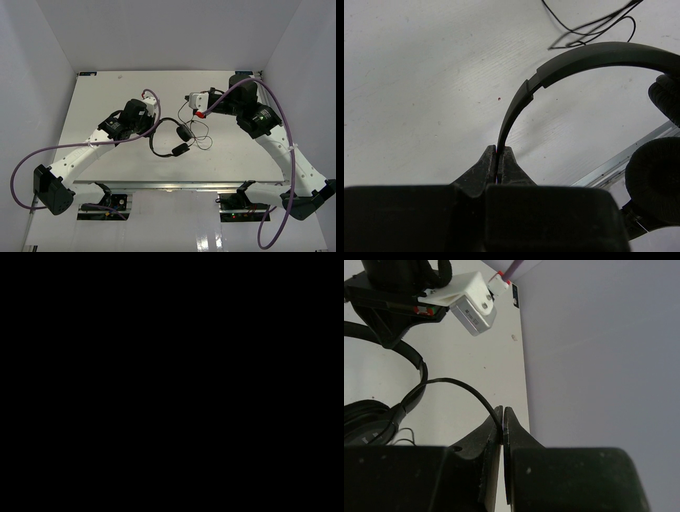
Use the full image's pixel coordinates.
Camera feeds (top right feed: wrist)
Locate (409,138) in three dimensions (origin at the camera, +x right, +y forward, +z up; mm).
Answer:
(-145, 301, -15)

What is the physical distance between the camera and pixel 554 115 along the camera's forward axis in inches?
13.38

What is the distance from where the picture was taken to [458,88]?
1.008ft

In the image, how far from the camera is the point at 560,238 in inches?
1.17

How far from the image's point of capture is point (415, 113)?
29.9 centimetres

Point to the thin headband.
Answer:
(580, 58)

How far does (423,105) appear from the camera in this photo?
30.0 centimetres

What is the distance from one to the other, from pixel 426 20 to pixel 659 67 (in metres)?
0.297

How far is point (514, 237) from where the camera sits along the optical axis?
1.17 inches

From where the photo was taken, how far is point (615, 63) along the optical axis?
0.094 m

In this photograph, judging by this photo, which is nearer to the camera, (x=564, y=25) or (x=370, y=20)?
(x=370, y=20)

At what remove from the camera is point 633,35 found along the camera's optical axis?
1.155 ft

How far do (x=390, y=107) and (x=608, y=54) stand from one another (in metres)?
0.292

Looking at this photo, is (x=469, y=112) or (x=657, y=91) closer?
(x=657, y=91)

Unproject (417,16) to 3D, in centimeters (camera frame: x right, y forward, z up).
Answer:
(-12.8, 28.7, 15.7)

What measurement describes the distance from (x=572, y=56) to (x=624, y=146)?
0.330m

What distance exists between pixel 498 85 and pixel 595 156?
208 millimetres
